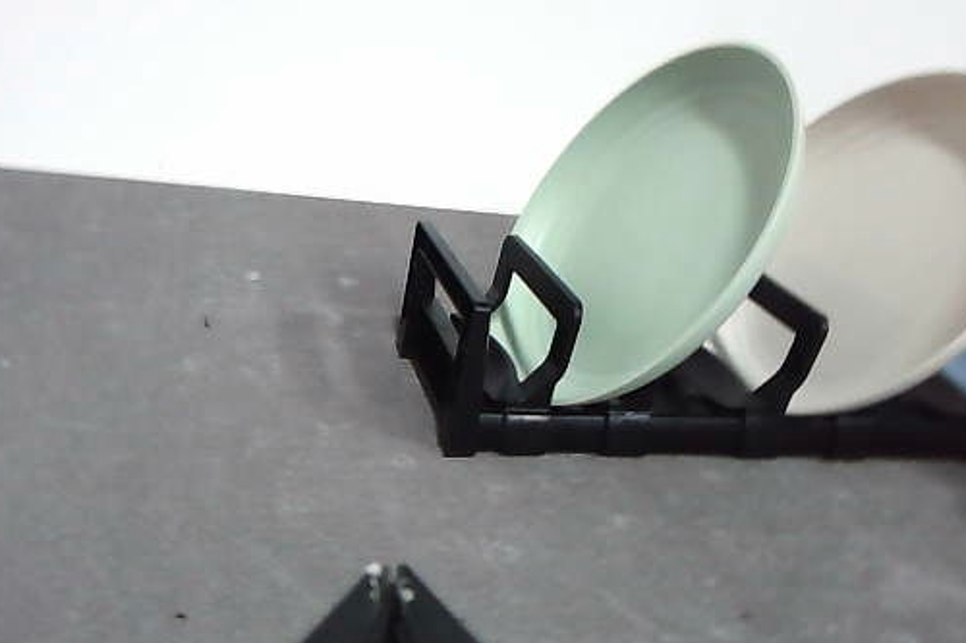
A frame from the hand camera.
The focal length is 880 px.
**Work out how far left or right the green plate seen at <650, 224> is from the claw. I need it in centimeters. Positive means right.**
+13.9

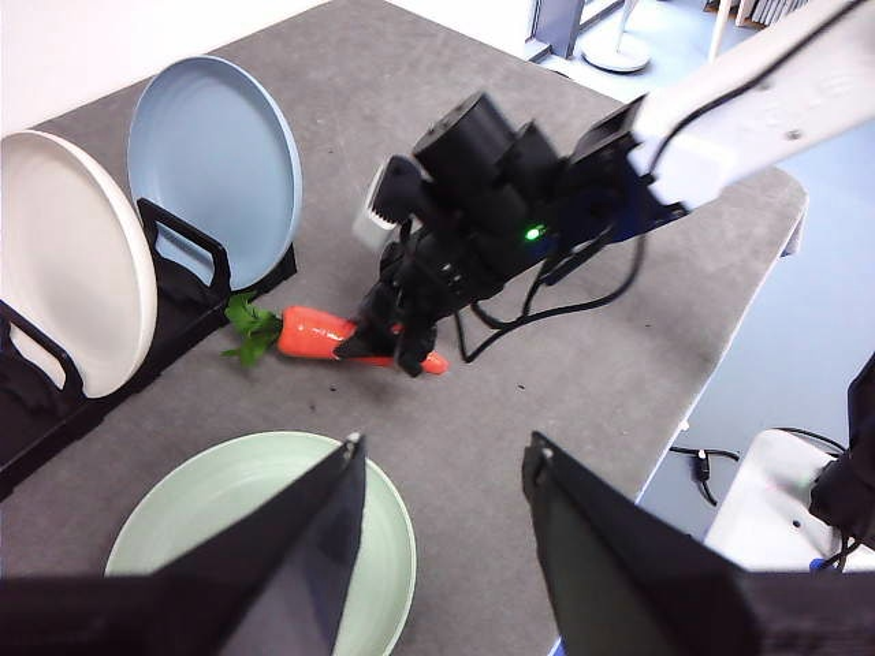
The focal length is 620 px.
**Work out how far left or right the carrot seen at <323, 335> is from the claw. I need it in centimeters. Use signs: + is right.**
-10.7

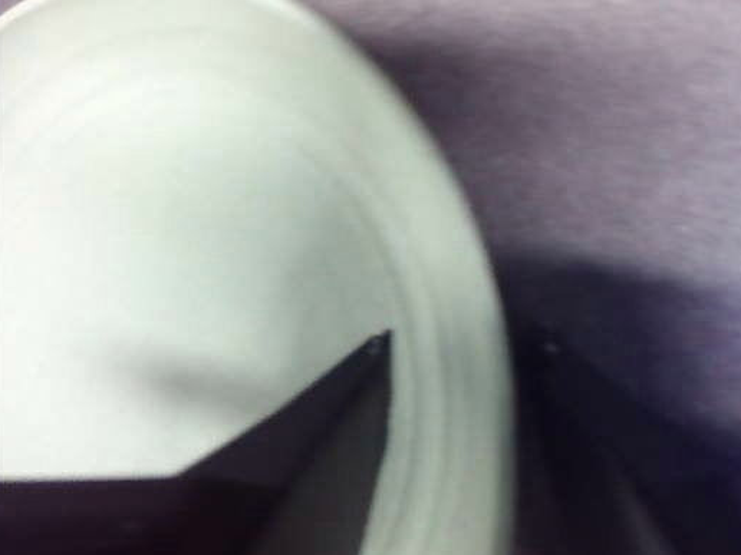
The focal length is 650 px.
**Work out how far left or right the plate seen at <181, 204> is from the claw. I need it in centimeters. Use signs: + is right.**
-6.9

